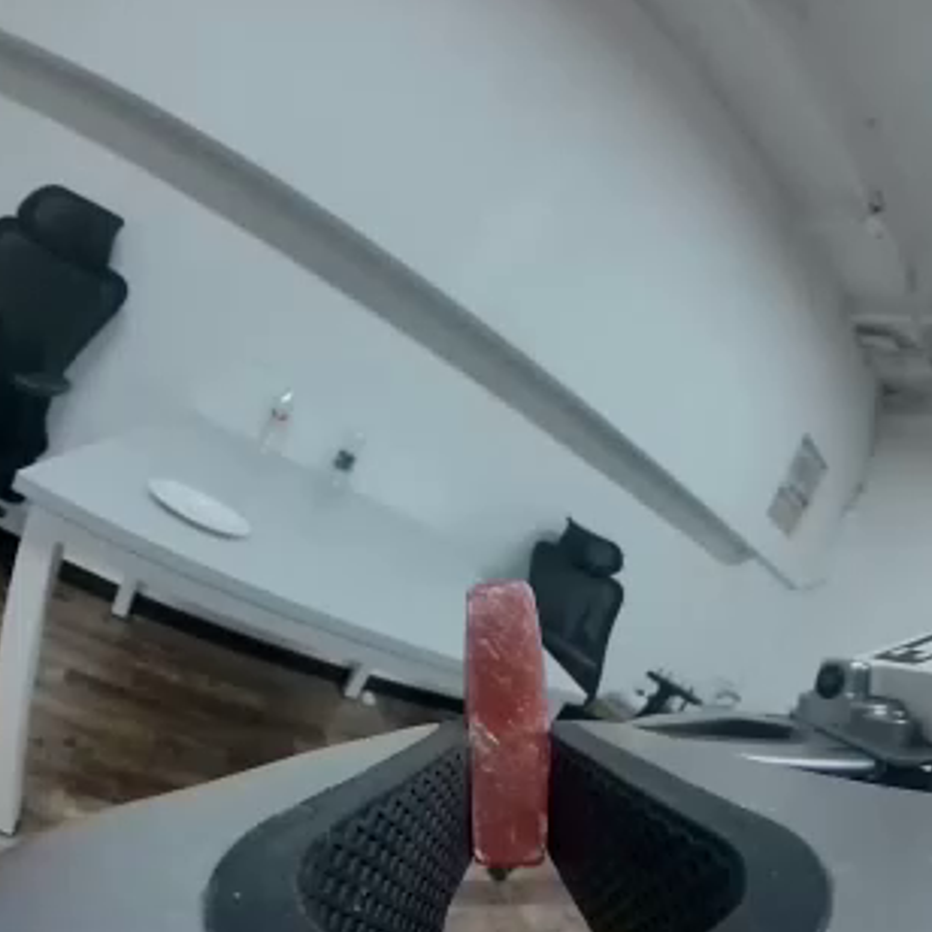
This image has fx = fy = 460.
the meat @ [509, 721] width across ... 2 cm
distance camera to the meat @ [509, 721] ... 10 cm
